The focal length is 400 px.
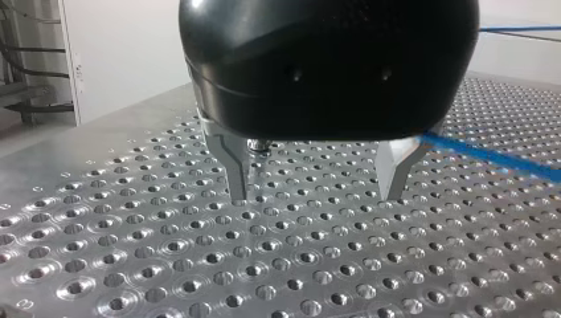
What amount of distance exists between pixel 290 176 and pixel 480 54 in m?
0.989

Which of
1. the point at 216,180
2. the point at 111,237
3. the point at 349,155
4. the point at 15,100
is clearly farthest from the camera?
the point at 15,100

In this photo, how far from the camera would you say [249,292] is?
0.560ft

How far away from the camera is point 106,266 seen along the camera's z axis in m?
0.175

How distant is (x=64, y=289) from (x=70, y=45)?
1.589 metres

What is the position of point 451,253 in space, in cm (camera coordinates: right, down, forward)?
(8.7, 4.3, 21.0)

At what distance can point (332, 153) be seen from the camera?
310 millimetres

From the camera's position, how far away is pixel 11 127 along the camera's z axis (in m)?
1.835

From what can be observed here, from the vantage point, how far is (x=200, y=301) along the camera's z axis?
0.536ft

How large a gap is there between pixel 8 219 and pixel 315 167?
184mm

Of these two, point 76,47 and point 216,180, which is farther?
point 76,47

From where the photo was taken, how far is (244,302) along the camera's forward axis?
165mm

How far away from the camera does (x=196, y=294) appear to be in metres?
0.166

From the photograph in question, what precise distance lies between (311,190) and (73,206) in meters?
0.135

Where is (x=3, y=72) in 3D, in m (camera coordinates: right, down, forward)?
(-1.220, -0.430, 1.738)

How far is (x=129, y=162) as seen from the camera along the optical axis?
263mm

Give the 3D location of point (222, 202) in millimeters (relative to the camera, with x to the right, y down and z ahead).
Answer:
(-36, 17, 231)

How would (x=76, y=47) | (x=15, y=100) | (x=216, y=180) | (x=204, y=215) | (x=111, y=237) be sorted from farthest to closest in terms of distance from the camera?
1. (x=15, y=100)
2. (x=76, y=47)
3. (x=216, y=180)
4. (x=204, y=215)
5. (x=111, y=237)

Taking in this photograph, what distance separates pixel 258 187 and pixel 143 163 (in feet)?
0.255

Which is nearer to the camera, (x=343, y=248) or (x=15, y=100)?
(x=343, y=248)

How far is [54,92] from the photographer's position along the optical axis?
6.050 feet

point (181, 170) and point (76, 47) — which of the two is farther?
point (76, 47)

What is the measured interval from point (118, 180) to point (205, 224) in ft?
0.227
